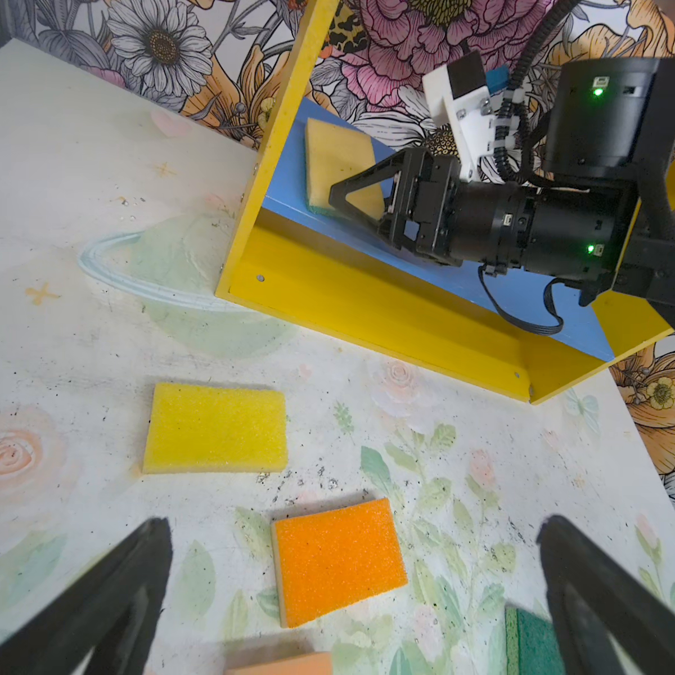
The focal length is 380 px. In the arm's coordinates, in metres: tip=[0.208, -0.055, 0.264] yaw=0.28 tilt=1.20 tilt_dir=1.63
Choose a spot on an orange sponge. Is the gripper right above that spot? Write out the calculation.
Orange sponge: at (339, 563)
Where the gripper would land: (182, 616)
Offset right in the image ≈ 0.113 m
Offset up in the image ≈ 0.034 m
Image right, in the arm's axes = (cos(yaw), sin(yaw)) = (cos(0.28), sin(0.28)) = (0.961, 0.276)
Image up, in the arm's axes = (-sin(yaw), cos(yaw)) = (-0.276, 0.961)
Move = offset right × image right + offset up × image up = 0.113 × (0.961, 0.276) + 0.034 × (-0.276, 0.961) = (0.099, 0.064) m
Goal = tip + move = (0.208, -0.055) + (0.099, 0.064) = (0.307, 0.009) m
Distance to move = √(0.099² + 0.064²) = 0.118 m
Lined up (within 0.02 m)? 0.118 ≥ 0.02, so no
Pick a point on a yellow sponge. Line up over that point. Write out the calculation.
Yellow sponge: at (215, 430)
Where the gripper would land: (182, 616)
Offset right in the image ≈ -0.009 m (measured parallel to the ground, though from here the point appears right of the landing spot)
Offset up in the image ≈ 0.122 m
Image right, in the arm's axes = (cos(yaw), sin(yaw)) = (cos(0.28), sin(0.28)) = (0.961, 0.276)
Image up, in the arm's axes = (-sin(yaw), cos(yaw)) = (-0.276, 0.961)
Move = offset right × image right + offset up × image up = -0.009 × (0.961, 0.276) + 0.122 × (-0.276, 0.961) = (-0.042, 0.115) m
Goal = tip + move = (0.208, -0.055) + (-0.042, 0.115) = (0.166, 0.060) m
Distance to move = √((-0.042)² + 0.115²) = 0.122 m
Lined up before the move (within 0.02 m)? 0.122 ≥ 0.02, so no
